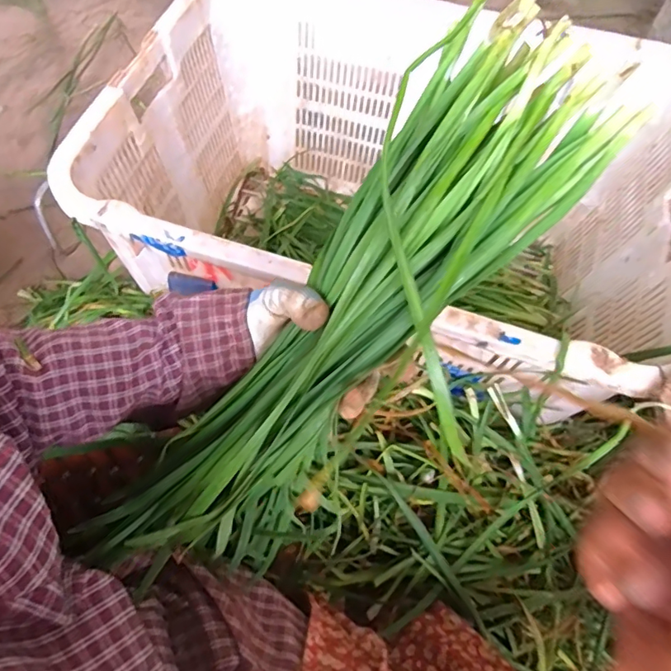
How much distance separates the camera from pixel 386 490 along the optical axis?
1.800ft

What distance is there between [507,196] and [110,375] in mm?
289

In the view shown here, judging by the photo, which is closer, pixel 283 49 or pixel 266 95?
pixel 283 49

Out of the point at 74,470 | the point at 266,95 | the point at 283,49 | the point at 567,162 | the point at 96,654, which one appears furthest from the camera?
the point at 266,95

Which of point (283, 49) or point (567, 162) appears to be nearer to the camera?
point (567, 162)

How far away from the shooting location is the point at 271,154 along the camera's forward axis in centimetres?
95.1

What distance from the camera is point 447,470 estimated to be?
55.7 cm

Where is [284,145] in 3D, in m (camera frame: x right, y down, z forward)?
(-0.098, -0.358, 0.932)

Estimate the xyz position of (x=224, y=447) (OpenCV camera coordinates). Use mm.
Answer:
(-75, 74, 332)

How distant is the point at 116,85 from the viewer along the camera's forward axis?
0.579m

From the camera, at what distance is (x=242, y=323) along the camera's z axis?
1.190 ft

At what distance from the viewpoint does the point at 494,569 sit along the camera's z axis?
558 mm

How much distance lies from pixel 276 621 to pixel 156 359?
21.9 cm

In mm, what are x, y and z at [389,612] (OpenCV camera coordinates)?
(52, 277, 526)

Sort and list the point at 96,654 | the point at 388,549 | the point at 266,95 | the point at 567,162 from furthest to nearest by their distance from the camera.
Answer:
the point at 266,95
the point at 388,549
the point at 567,162
the point at 96,654

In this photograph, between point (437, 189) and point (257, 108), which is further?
point (257, 108)

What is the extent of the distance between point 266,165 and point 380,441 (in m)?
0.643

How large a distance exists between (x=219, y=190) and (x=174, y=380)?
0.616m

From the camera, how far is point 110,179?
606 mm

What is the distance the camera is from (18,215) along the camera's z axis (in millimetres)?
917

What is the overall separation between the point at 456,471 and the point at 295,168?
645 millimetres

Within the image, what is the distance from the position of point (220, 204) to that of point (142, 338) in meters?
0.598

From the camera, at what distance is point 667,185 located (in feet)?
2.057
